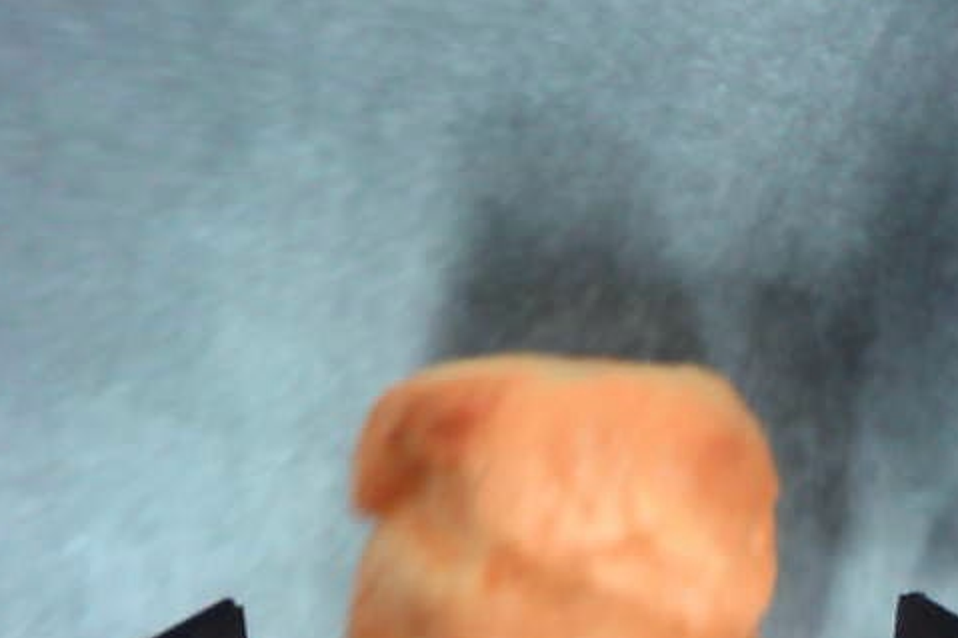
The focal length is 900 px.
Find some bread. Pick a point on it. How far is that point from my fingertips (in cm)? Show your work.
Where the fingertips would meet: at (577, 625), depth ~ 12.3 cm
Bread: at (565, 633), depth ~ 10.0 cm
Forward = object depth - fingertip depth = 10.0 - 12.3 = -2.3 cm
Right of the fingertips ~ -0.2 cm
Down from the fingertips ~ -0.5 cm
Distance = sqrt(forward**2 + right**2 + down**2) = sqrt((-2.3)**2 + (-0.2)**2 + (-0.5)**2) = 2.4 cm
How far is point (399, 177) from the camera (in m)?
0.144
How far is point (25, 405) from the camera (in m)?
0.165
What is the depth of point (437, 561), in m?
0.107
